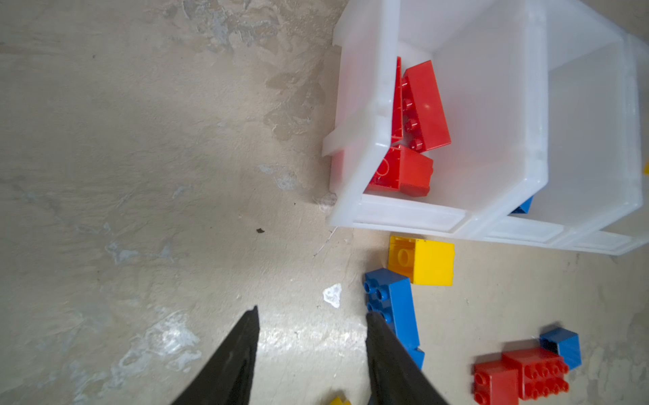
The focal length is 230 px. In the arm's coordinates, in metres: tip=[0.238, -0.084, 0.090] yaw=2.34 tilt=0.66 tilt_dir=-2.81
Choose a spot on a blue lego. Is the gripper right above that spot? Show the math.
Blue lego: pixel (559, 341)
Going straight down, the gripper lands at: (278, 283)
Error right in the image ≈ 0.303 m
Error up in the image ≈ -0.076 m
Image right, in the arm's axes = (cos(yaw), sin(yaw)) = (cos(2.34), sin(2.34)) = (-0.696, 0.718)
Image up, in the arm's axes = (-sin(yaw), cos(yaw)) = (-0.718, -0.696)
Move = error right × image right + error up × image up = 0.303 × (-0.696, 0.718) + (-0.076) × (-0.718, -0.696) = (-0.156, 0.270) m
New position = tip + move = (0.238, -0.084) + (-0.156, 0.270) = (0.082, 0.186) m
Distance to move = √((-0.156)² + 0.270²) = 0.312 m
Lined up (within 0.02 m)? 0.312 ≥ 0.02, so no
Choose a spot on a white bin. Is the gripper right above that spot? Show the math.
White bin: pixel (494, 45)
Going straight down, the gripper lands at: (278, 283)
Error right in the image ≈ 0.149 m
Error up in the image ≈ 0.164 m
Image right, in the arm's axes = (cos(yaw), sin(yaw)) = (cos(2.34), sin(2.34)) = (-0.696, 0.718)
Image up, in the arm's axes = (-sin(yaw), cos(yaw)) = (-0.718, -0.696)
Move = error right × image right + error up × image up = 0.149 × (-0.696, 0.718) + 0.164 × (-0.718, -0.696) = (-0.221, -0.007) m
New position = tip + move = (0.238, -0.084) + (-0.221, -0.007) = (0.017, -0.091) m
Distance to move = √((-0.221)² + (-0.007)²) = 0.221 m
Lined up (within 0.02 m)? 0.221 ≥ 0.02, so no
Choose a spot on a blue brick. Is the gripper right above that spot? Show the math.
Blue brick: pixel (388, 290)
Going straight down, the gripper lands at: (278, 283)
Error right in the image ≈ 0.074 m
Error up in the image ≈ -0.004 m
Image right, in the arm's axes = (cos(yaw), sin(yaw)) = (cos(2.34), sin(2.34)) = (-0.696, 0.718)
Image up, in the arm's axes = (-sin(yaw), cos(yaw)) = (-0.718, -0.696)
Move = error right × image right + error up × image up = 0.074 × (-0.696, 0.718) + (-0.004) × (-0.718, -0.696) = (-0.049, 0.056) m
New position = tip + move = (0.238, -0.084) + (-0.049, 0.056) = (0.189, -0.028) m
Distance to move = √((-0.049)² + 0.056²) = 0.074 m
Lined up (within 0.02 m)? 0.074 ≥ 0.02, so no
